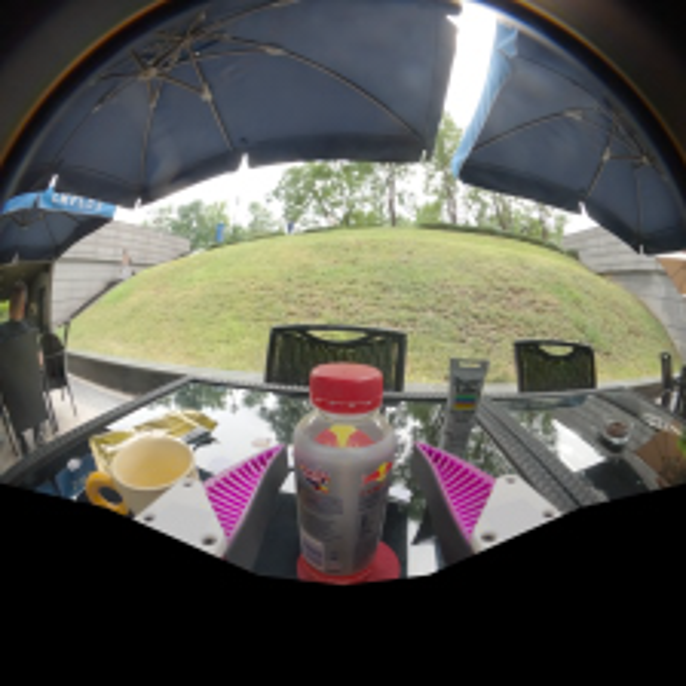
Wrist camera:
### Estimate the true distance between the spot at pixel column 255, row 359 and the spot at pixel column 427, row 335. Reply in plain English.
Estimated: 1.94 m.

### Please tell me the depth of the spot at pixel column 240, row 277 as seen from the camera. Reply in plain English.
3.98 m or so.

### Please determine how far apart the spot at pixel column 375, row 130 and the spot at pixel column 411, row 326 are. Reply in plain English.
It comes to 2.23 m.

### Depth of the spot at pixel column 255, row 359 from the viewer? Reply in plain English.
I'd say 2.81 m.

